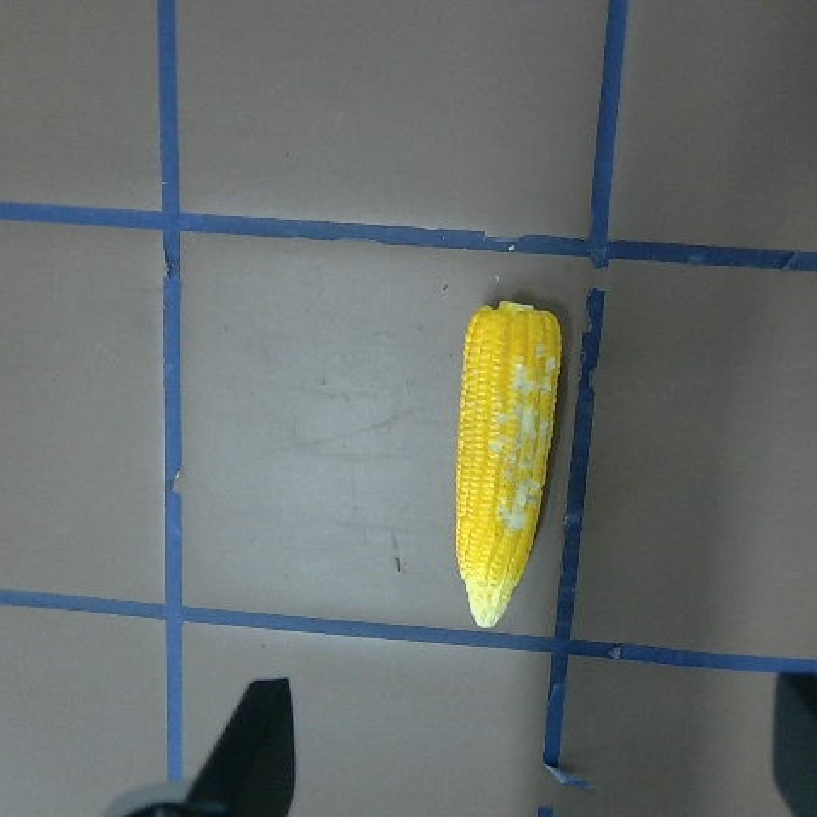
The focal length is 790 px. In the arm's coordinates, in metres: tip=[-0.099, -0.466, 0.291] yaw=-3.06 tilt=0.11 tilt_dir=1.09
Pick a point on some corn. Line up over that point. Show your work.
Corn: at (513, 341)
Going straight down, the gripper lands at: (518, 424)
Error right in the image ≈ -0.002 m
Error up in the image ≈ 0.043 m
Image right, in the arm's axes = (cos(yaw), sin(yaw)) = (cos(-3.06), sin(-3.06)) = (-0.997, -0.082)
Image up, in the arm's axes = (-sin(yaw), cos(yaw)) = (0.082, -0.997)
Move = error right × image right + error up × image up = -0.002 × (-0.997, -0.082) + 0.043 × (0.082, -0.997) = (0.006, -0.043) m
Goal = tip + move = (-0.099, -0.466) + (0.006, -0.043) = (-0.093, -0.509) m
Distance to move = √(0.006² + (-0.043)²) = 0.043 m
Lined up to begin with (within 0.02 m)? 0.043 ≥ 0.02, so no
